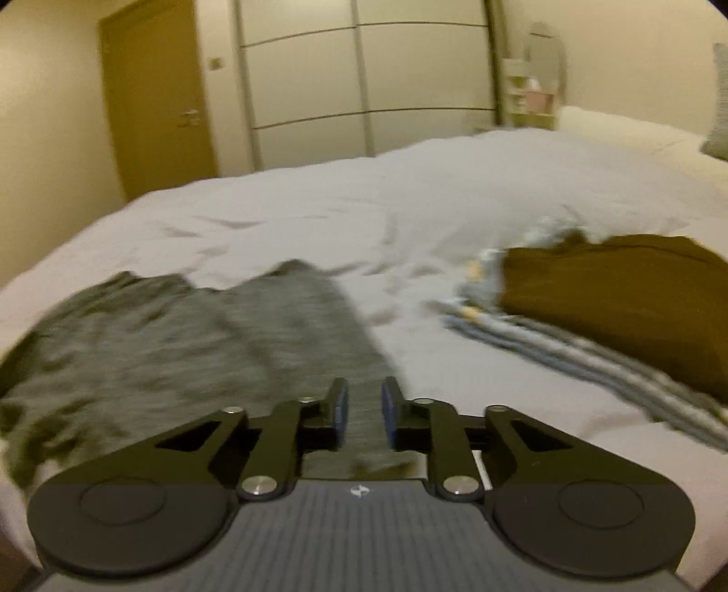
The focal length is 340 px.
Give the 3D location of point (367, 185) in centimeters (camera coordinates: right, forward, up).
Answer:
(0.4, 74.2, 28.6)

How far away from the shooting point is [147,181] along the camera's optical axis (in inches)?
80.72

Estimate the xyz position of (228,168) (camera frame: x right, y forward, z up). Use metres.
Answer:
(-0.930, 2.009, 0.956)

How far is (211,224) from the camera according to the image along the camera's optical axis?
0.66m

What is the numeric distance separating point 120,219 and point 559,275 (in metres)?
1.17

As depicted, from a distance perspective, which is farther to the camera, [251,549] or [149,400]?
[149,400]

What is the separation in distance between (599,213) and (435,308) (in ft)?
0.94

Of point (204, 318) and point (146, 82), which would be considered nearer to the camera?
point (204, 318)

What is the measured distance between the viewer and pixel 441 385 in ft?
0.73

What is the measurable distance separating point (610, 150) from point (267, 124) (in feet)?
6.38

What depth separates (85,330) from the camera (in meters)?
0.31

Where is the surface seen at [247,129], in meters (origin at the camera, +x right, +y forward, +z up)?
(-0.769, 1.875, 1.169)

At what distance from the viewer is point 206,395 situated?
21.2 cm

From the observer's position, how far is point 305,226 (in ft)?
1.88

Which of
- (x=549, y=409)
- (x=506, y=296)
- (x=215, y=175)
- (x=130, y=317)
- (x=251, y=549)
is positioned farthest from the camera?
(x=215, y=175)

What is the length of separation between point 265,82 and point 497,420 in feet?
7.55

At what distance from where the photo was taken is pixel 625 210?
14.43 inches

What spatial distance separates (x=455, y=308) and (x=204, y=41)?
2.47m

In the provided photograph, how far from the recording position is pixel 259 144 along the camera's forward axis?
1940 mm

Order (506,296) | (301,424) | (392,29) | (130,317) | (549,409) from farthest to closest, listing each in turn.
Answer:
(392,29) > (130,317) > (506,296) > (549,409) > (301,424)

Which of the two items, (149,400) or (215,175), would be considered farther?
(215,175)

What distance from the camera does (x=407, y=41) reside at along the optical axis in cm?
154.8

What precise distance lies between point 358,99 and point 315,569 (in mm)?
2171
